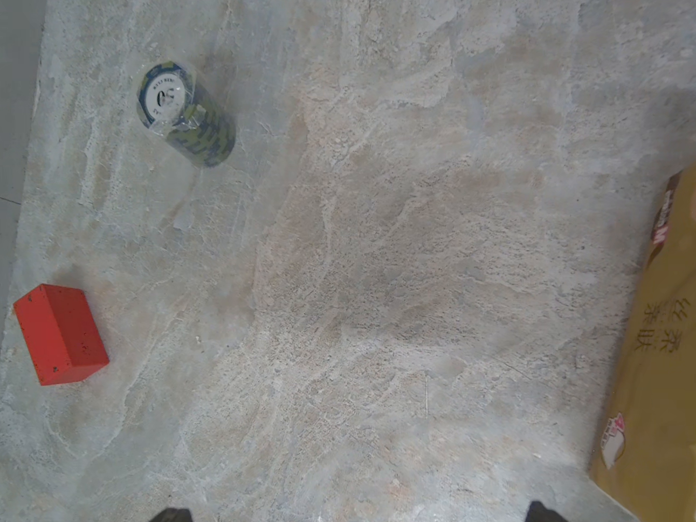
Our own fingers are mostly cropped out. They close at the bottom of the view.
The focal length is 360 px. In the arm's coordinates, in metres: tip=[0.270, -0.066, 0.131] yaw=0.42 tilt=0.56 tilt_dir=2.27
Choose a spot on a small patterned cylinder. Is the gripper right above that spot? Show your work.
Small patterned cylinder: pixel (185, 111)
Going straight down, the gripper lands at: (395, 420)
Gap right in the picture ≈ -0.114 m
Gap up in the picture ≈ 0.166 m
Picture right, in the arm's axes = (cos(yaw), sin(yaw)) = (cos(0.42), sin(0.42)) = (0.913, 0.408)
Picture up, in the arm's axes = (-sin(yaw), cos(yaw)) = (-0.408, 0.913)
Move = gap right × picture right + gap up × picture up = -0.114 × (0.913, 0.408) + 0.166 × (-0.408, 0.913) = (-0.172, 0.105) m
Goal = tip + move = (0.270, -0.066) + (-0.172, 0.105) = (0.098, 0.039) m
Length of the move = √((-0.172)² + 0.105²) = 0.202 m
Lined up (within 0.02 m)? 0.202 ≥ 0.02, so no
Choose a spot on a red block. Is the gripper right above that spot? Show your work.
Red block: pixel (60, 334)
Going straight down, the gripper lands at: (395, 420)
Gap right in the picture ≈ -0.214 m
Gap up in the picture ≈ 0.050 m
Picture right, in the arm's axes = (cos(yaw), sin(yaw)) = (cos(0.42), sin(0.42)) = (0.913, 0.408)
Picture up, in the arm's axes = (-sin(yaw), cos(yaw)) = (-0.408, 0.913)
Move = gap right × picture right + gap up × picture up = -0.214 × (0.913, 0.408) + 0.050 × (-0.408, 0.913) = (-0.216, -0.042) m
Goal = tip + move = (0.270, -0.066) + (-0.216, -0.042) = (0.054, -0.108) m
Length of the move = √((-0.216)² + (-0.042)²) = 0.220 m
Lined up (within 0.02 m)? 0.220 ≥ 0.02, so no
